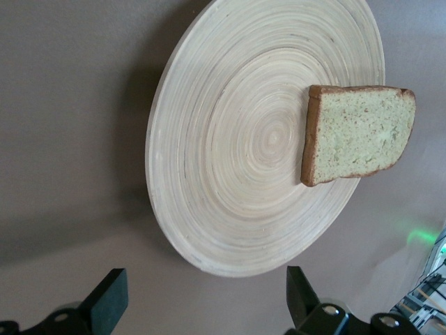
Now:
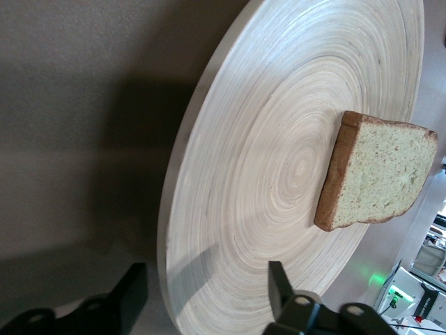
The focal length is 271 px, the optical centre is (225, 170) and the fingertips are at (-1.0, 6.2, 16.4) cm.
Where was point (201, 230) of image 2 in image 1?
[183, 187]
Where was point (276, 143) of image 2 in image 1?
[241, 122]
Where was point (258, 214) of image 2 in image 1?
[238, 176]
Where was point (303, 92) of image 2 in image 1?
[258, 80]
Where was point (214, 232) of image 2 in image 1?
[196, 189]
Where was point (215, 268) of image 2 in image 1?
[203, 213]
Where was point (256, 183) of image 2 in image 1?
[229, 153]
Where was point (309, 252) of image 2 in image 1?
[300, 205]
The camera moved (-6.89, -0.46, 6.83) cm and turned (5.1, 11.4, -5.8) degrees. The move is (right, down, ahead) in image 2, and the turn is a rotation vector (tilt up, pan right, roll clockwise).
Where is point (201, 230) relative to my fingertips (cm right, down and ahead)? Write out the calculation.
Same point in image 1: (183, 187)
Lens distortion: small
Corrected for the turn = (183, 187) rotated by (-5.1, -11.4, 5.8) degrees = (122, 206)
Disparity in x = 122 − 201 = -79 px
Pixels from centre = 122 − 225 = -103 px
Depth = (focal length × move right − pixels from centre × move ahead) / disparity = (271 × (-6.89) − (-103) × 6.83) / (-79) = (-1867.19 − (-703.49)) / (-79) = -1163.7 / (-79) = 14.7 cm
Right of the camera = (x − centre x) × depth / focal length = (201 − 225) × 14.7 / 271 = -1.3 cm
Down from the camera = (y − centre y) × depth / focal length = (230 − 170) × 14.7 / 271 = 3.3 cm
Offset = (right, down, depth) − fingertips = (-1.3, 3.3, 14.7) − (-1.0, 6.2, 16.4) = (-0.3, -2.9, -1.7) cm
Would closing now pinch that exact spot? no
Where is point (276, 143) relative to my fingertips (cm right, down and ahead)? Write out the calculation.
Same point in image 1: (241, 122)
Lens distortion: small
Corrected for the turn = (241, 122) rotated by (-5.1, -11.4, 5.8) degrees = (191, 145)
Disparity in x = 191 − 276 = -85 px
Pixels from centre = 191 − 225 = -34 px
Depth = (focal length × move right − pixels from centre × move ahead) / disparity = (271 × (-6.89) − (-34) × 6.83) / (-85) = (-1867.19 − (-232.22)) / (-85) = -1634.97 / (-85) = 19.2 cm
Right of the camera = (x − centre x) × depth / focal length = (276 − 225) × 19.2 / 271 = 3.6 cm
Down from the camera = (y − centre y) × depth / focal length = (143 − 170) × 19.2 / 271 = -1.9 cm
Offset = (right, down, depth) − fingertips = (3.6, -1.9, 19.2) − (-1.0, 6.2, 16.4) = (4.6, -8.1, 2.8) cm
Would closing now pinch that exact spot? no
